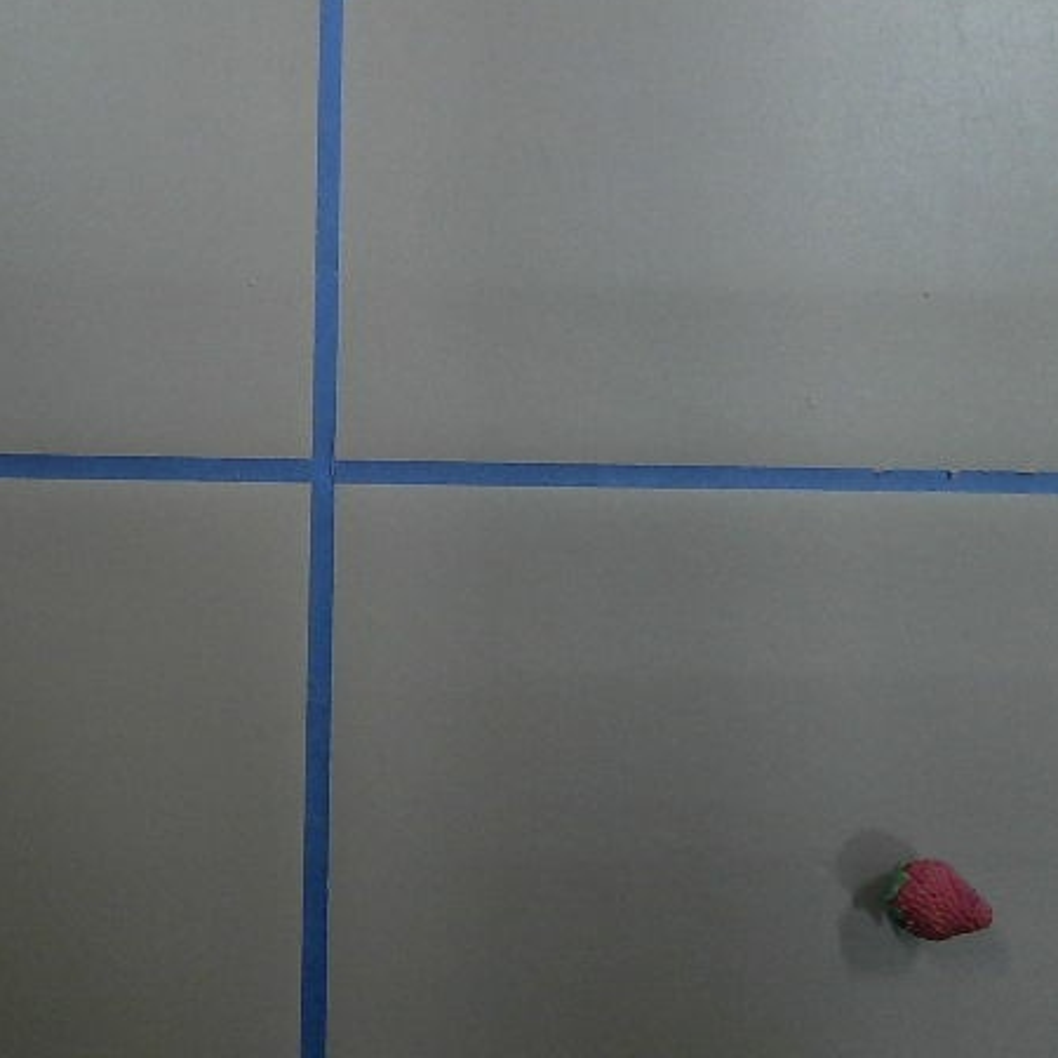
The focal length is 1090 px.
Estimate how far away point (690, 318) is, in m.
0.467
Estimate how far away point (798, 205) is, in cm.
47.4
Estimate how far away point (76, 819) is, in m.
0.433
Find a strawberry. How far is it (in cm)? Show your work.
Position in the image: (929, 899)
Edge pixels: (911, 932), (960, 879)
Span in the image = sqrt((960 - 911)**2 + (932 - 879)**2) = 72 px
True span ~ 2.8 cm
Distance from the camera = focal length * true span / span in the image = 1090 * 2.8 / 72 = 42.4 cm
